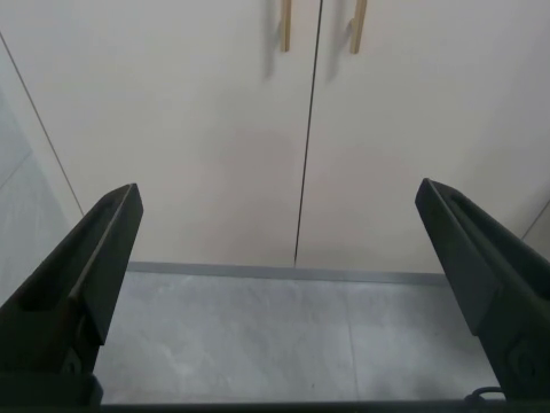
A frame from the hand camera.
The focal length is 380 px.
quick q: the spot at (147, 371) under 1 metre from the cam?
Yes
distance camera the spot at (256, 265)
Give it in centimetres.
The depth is 82.0 centimetres.
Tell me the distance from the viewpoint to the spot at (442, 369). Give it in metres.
0.786 metres or so.
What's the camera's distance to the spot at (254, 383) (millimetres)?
Around 751 millimetres.
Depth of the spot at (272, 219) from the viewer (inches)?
It's about 28.1 inches away.
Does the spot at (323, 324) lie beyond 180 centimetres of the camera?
No
